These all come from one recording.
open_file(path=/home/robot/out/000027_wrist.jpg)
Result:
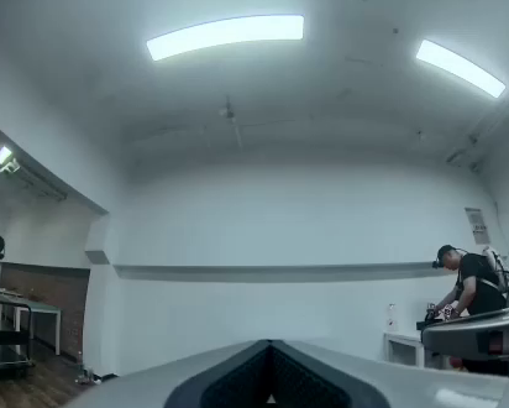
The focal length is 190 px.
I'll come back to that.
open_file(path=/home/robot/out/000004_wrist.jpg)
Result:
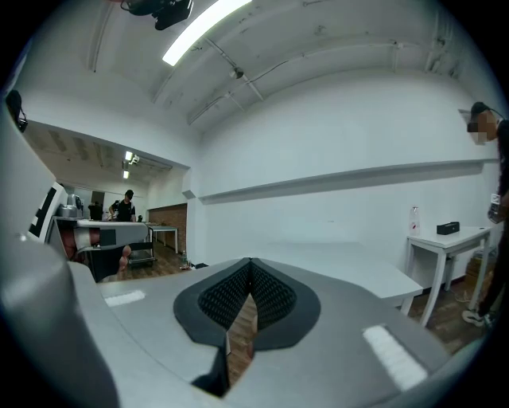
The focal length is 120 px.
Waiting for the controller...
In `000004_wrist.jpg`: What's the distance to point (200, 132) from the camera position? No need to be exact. 2.4m
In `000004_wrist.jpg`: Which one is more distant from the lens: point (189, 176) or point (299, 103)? Point (189, 176)
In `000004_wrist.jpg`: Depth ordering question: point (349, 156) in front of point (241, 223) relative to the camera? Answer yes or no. Yes
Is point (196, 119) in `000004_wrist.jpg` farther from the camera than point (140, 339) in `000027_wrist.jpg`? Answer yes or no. Yes
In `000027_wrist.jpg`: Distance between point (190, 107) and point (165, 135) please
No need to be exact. 0.5m
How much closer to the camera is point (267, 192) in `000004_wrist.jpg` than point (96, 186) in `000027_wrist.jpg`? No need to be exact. 0.4m
